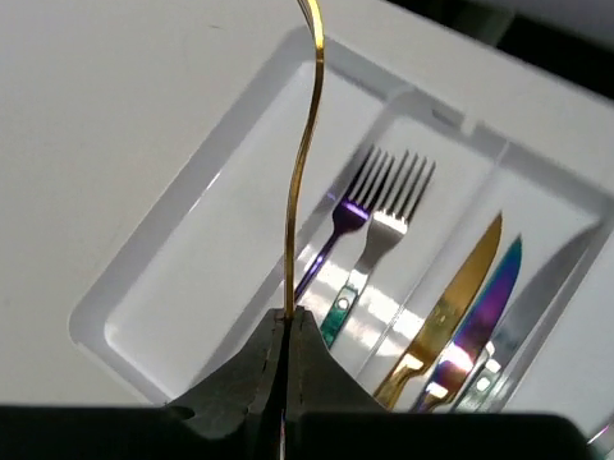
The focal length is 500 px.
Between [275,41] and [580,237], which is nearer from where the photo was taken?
[580,237]

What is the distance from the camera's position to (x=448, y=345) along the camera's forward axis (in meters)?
0.31

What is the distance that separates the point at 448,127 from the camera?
34.6 centimetres

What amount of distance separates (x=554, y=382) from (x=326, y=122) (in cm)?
23.5

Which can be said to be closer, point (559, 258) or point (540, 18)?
point (559, 258)

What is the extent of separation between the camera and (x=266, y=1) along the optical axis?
0.42 m

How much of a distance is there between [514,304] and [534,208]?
66 mm

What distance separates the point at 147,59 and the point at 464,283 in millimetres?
306

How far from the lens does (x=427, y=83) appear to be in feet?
1.22

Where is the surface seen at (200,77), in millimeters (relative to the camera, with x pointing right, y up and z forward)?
(-85, 120, 407)

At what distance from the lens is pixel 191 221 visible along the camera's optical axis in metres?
0.37

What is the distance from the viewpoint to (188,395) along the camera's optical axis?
0.08 meters

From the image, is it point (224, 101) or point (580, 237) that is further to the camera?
point (224, 101)

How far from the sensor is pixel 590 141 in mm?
341

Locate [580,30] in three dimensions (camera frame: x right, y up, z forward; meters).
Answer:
(0.184, 0.134, 0.342)

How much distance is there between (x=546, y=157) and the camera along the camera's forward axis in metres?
0.31

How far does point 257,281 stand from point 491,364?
16.4 cm

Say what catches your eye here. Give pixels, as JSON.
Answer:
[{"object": "gold utensil", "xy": [305, 146]}]
